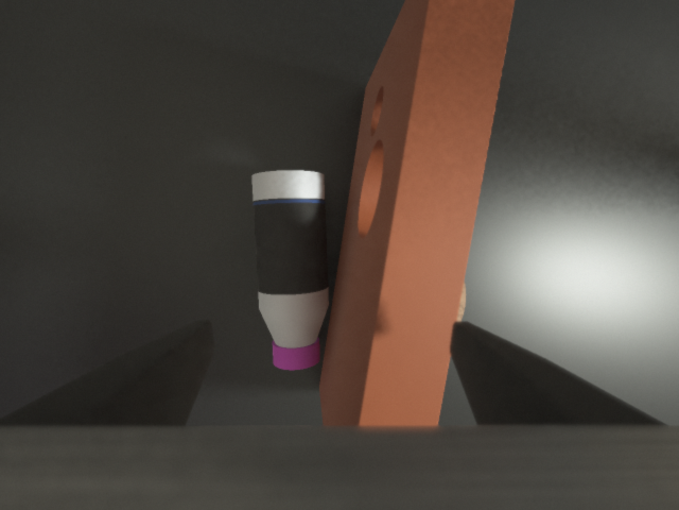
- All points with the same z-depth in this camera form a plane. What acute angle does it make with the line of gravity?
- 82°
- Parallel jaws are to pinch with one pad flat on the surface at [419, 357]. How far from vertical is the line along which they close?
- 0°
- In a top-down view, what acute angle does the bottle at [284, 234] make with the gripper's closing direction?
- 88°
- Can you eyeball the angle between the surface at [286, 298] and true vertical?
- 81°
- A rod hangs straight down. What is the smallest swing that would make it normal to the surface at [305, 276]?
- 20°
